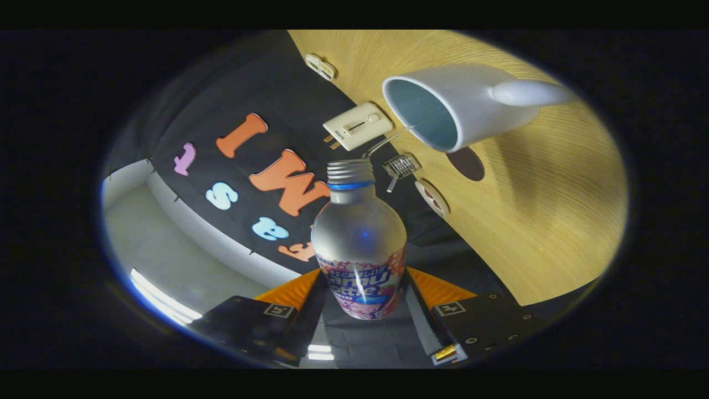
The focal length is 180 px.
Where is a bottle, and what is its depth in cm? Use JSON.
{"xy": [359, 244], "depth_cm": 10.3}
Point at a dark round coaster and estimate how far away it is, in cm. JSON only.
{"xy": [466, 164], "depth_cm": 26.8}
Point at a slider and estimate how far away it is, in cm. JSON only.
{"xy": [357, 124], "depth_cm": 41.5}
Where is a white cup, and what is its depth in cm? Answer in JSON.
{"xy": [471, 103], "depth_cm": 6.8}
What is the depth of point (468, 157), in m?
0.24
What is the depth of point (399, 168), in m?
0.62
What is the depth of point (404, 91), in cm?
10.0
